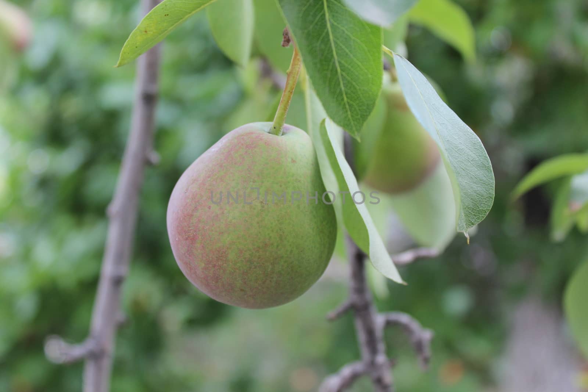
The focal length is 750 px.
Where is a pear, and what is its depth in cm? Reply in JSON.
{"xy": [253, 217], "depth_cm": 28.4}
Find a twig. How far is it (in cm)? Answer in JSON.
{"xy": [413, 333], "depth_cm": 41.6}
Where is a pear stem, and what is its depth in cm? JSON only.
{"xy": [287, 93], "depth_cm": 29.5}
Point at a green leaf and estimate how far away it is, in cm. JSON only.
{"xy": [451, 147], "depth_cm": 26.3}
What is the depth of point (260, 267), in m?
0.29
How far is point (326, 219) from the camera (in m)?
0.30
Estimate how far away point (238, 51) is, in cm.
37.5
